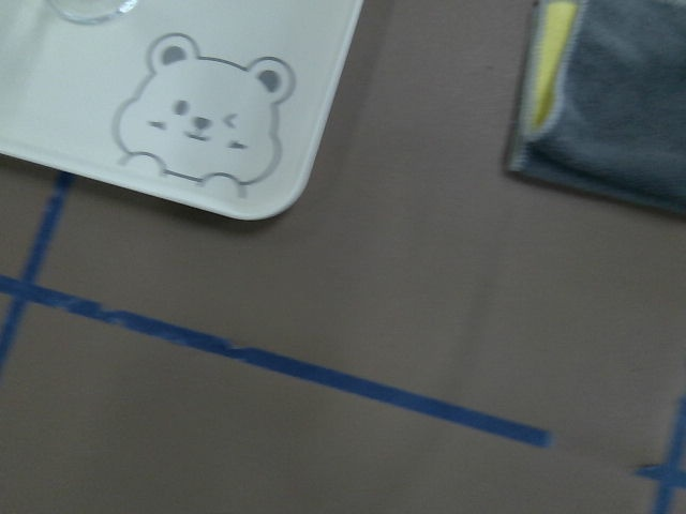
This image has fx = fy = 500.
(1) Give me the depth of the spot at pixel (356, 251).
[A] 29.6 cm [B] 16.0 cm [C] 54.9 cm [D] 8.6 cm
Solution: [A]
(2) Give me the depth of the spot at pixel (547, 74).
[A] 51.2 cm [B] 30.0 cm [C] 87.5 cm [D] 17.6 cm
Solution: [B]
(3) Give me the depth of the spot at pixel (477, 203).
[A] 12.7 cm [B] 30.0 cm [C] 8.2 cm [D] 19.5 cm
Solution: [B]
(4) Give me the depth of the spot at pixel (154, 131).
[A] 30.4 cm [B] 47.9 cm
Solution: [A]
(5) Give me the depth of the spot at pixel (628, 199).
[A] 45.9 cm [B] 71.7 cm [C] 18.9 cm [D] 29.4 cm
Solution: [D]
